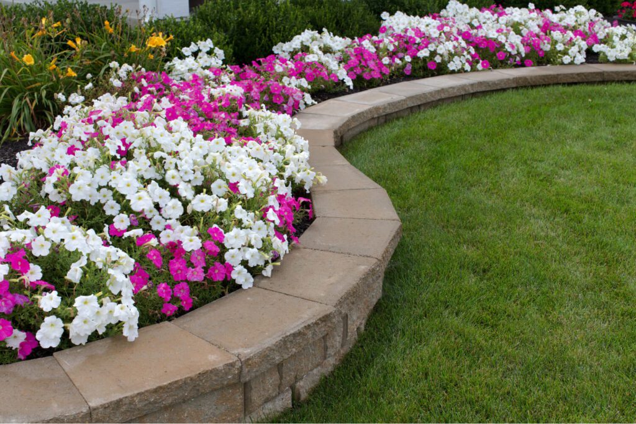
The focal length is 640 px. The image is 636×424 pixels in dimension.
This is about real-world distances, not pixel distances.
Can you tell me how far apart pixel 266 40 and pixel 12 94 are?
2.50 m

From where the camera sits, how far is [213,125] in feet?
11.7

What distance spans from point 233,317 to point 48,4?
470cm

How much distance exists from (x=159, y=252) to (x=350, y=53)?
3.92 m

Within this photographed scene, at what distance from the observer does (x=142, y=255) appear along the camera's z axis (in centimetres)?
248

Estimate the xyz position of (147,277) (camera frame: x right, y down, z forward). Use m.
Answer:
(-0.61, 0.24, 2.29)

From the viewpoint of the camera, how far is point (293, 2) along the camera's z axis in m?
7.11

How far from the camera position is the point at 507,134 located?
4773 mm

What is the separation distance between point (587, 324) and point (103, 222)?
6.72ft

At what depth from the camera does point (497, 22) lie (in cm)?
726

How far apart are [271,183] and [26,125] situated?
200 cm

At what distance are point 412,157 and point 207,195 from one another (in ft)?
6.71

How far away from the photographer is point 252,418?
84.4 inches

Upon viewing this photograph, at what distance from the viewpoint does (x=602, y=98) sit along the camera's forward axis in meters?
5.67

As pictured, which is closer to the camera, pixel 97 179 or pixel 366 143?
pixel 97 179

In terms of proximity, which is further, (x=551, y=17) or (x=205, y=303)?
(x=551, y=17)

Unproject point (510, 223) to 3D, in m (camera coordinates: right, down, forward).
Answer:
(1.03, 0.06, 3.42)

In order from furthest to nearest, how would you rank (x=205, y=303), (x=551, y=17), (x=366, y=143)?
1. (x=551, y=17)
2. (x=366, y=143)
3. (x=205, y=303)

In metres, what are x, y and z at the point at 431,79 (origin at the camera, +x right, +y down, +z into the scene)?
(1.07, -1.24, 6.01)

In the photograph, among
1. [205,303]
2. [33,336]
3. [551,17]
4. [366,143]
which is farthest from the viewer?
[551,17]

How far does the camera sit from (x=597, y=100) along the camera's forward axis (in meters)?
5.60

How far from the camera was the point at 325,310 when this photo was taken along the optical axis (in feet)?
7.40
